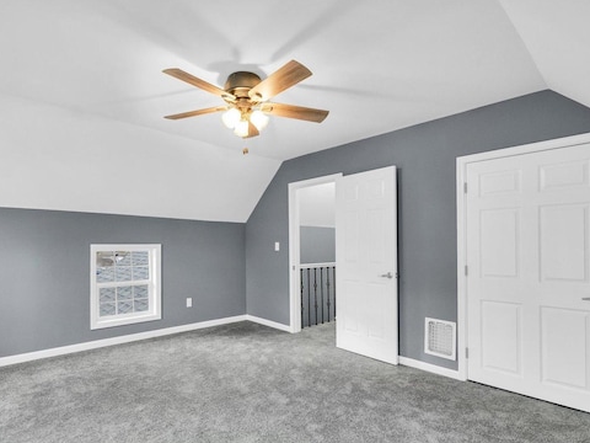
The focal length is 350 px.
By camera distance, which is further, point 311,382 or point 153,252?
point 153,252

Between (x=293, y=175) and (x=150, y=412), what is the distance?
337 cm

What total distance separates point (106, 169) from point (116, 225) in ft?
2.82

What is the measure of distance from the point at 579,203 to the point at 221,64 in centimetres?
278

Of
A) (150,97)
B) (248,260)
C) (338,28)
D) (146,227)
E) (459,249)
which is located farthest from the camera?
(248,260)

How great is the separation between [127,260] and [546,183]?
4521mm

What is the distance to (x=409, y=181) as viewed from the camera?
3776 millimetres

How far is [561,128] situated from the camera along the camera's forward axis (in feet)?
9.75

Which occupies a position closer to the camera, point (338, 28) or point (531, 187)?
point (338, 28)

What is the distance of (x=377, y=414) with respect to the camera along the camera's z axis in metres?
2.61

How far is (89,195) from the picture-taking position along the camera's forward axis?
3.84m

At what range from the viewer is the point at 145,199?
14.3 feet

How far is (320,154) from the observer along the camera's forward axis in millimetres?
4610

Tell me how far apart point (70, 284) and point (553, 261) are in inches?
184

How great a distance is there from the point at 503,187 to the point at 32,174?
4379 millimetres

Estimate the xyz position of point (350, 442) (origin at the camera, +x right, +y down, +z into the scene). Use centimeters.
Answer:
(34, 139, 221)

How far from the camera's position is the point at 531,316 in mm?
3020

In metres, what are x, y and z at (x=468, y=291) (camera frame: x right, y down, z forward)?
(1.54, 0.63, 3.34)

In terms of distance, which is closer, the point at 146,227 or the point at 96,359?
the point at 96,359

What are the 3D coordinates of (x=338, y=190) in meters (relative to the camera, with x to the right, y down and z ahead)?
(0.49, -0.36, 4.27)

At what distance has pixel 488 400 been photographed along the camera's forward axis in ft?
9.57

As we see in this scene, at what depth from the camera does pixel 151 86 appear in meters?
2.60

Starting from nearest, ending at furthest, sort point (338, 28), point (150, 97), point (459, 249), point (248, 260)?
1. point (338, 28)
2. point (150, 97)
3. point (459, 249)
4. point (248, 260)
